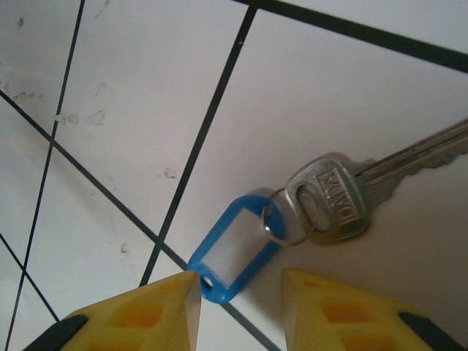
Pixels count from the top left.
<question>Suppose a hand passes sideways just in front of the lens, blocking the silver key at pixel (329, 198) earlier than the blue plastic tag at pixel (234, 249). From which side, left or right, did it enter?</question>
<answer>right</answer>
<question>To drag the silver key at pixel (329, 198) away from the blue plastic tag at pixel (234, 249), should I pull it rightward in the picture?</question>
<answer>yes</answer>
